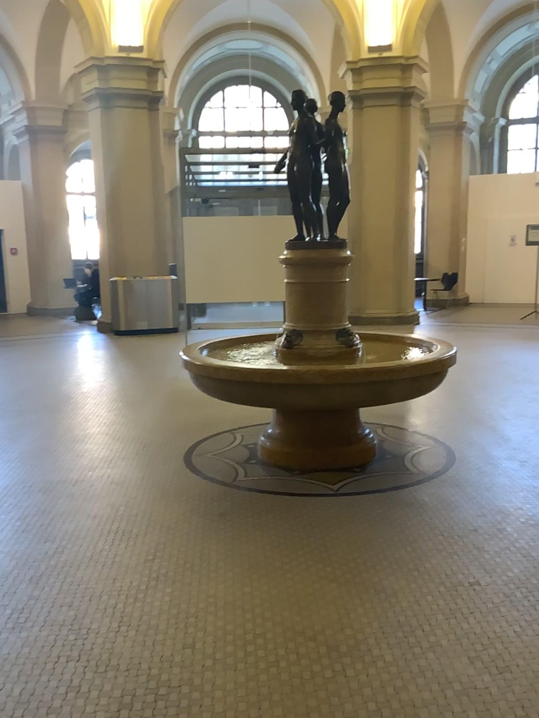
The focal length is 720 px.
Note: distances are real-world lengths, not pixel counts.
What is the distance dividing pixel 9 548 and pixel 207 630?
136 cm

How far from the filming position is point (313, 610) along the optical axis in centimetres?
303

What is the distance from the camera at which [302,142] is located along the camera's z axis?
4932mm

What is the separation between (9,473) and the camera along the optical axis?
485cm

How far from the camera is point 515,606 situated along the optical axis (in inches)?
119

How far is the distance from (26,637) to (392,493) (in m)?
2.33

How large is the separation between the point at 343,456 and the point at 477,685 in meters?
2.53

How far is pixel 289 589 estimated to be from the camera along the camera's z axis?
127 inches

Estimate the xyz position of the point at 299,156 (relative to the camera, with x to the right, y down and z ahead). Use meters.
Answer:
(0.21, -1.38, 4.94)

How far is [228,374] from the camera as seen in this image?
457 cm

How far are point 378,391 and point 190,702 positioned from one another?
2396 millimetres

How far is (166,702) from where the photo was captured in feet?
8.00

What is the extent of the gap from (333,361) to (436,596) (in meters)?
1.84

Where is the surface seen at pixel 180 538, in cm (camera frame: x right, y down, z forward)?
(-47, 95, 381)

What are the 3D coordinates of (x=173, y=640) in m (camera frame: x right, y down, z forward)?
(-0.37, 1.10, 2.82)

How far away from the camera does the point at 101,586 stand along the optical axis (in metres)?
3.28

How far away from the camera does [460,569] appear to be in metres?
3.37
